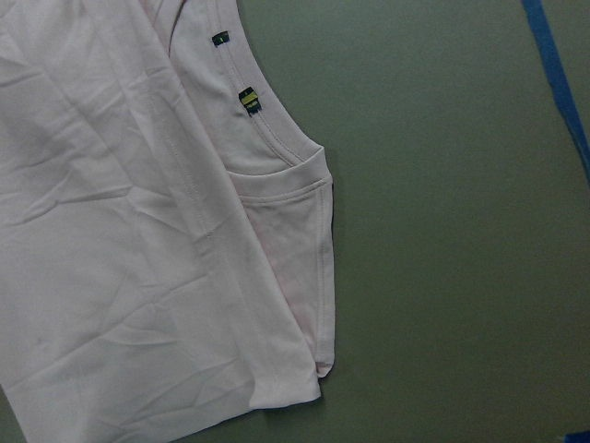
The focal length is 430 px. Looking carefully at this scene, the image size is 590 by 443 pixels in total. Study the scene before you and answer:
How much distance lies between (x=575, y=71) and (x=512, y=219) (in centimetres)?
9.6

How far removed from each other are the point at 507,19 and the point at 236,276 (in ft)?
0.827

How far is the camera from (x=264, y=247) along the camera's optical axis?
0.319 m

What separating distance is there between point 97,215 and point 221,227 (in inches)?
4.42

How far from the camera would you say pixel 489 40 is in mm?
269

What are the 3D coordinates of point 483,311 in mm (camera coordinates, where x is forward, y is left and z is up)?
(283, -124, -61)

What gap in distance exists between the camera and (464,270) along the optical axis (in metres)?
0.284

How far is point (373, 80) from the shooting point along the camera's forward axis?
28.9 centimetres

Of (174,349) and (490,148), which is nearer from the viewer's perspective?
(490,148)

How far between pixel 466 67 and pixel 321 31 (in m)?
0.101

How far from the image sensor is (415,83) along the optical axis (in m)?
0.283

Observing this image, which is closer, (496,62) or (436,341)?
(496,62)

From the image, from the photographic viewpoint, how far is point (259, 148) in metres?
0.314

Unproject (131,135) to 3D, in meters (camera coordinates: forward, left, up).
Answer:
(0.340, 0.132, 0.068)

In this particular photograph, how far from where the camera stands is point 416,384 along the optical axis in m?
0.298

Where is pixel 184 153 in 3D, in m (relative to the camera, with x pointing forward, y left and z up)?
(0.330, 0.086, 0.051)

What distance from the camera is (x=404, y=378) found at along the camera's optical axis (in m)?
0.300

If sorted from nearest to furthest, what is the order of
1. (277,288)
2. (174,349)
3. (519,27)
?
(519,27) → (277,288) → (174,349)

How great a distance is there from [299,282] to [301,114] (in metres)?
0.122

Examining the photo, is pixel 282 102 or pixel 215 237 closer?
pixel 282 102

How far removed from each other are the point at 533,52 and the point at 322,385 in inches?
10.43

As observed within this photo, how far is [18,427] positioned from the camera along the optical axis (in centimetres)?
39.5

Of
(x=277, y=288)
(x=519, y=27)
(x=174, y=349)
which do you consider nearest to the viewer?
(x=519, y=27)
